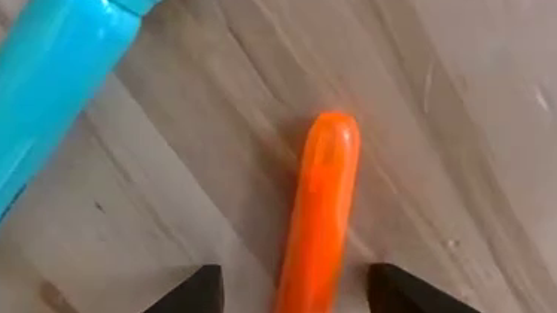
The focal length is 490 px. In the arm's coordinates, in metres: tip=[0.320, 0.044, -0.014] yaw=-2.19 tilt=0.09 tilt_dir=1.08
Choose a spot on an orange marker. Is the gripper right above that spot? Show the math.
Orange marker: pixel (312, 277)
Where the gripper would land: (304, 284)
Error right in the picture ≈ 0.002 m
Error up in the picture ≈ 0.005 m
Picture right, in the arm's axes = (cos(yaw), sin(yaw)) = (cos(-2.19), sin(-2.19)) = (-0.580, -0.814)
Picture up, in the arm's axes = (-sin(yaw), cos(yaw)) = (0.814, -0.580)
Move = error right · picture right + error up · picture up = 0.002 · (-0.580, -0.814) + 0.005 · (0.814, -0.580) = (0.003, -0.005) m
Target = tip + move = (0.320, 0.044) + (0.003, -0.005) = (0.323, 0.039) m
Distance to move = √(0.003² + (-0.005)²) = 0.006 m
Lined up (within 0.02 m)? 0.006 < 0.02, so yes
